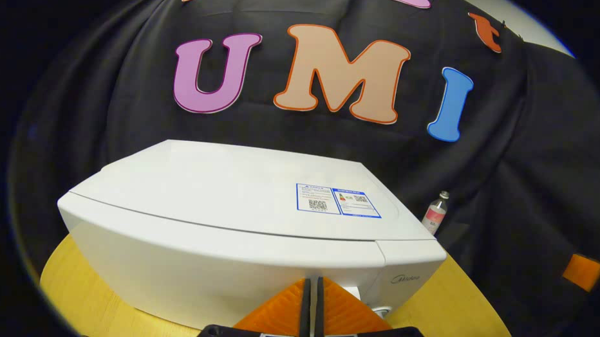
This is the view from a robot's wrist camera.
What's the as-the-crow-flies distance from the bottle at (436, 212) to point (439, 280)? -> 209 mm
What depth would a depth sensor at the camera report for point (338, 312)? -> 82 mm
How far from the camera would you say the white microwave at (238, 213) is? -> 152 mm
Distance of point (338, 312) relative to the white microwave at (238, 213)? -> 108 mm
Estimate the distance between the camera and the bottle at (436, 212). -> 456 mm
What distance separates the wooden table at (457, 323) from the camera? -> 198 mm
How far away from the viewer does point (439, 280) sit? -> 338 mm
